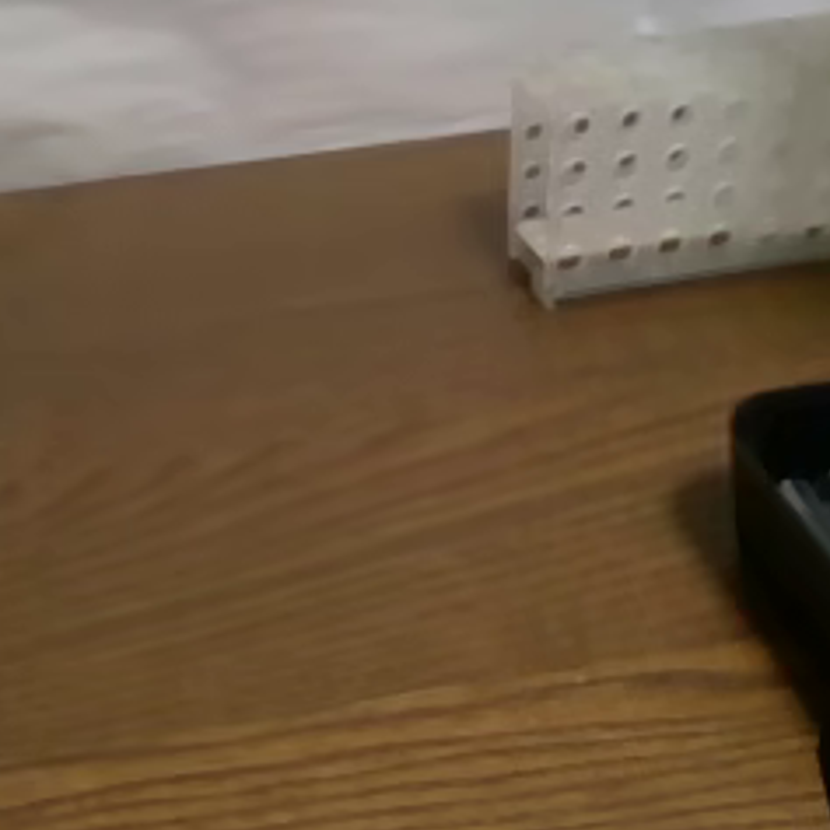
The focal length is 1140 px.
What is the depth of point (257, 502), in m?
0.384
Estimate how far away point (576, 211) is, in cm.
46.9
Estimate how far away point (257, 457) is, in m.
0.406
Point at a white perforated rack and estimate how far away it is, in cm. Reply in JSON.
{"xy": [726, 148], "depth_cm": 46.2}
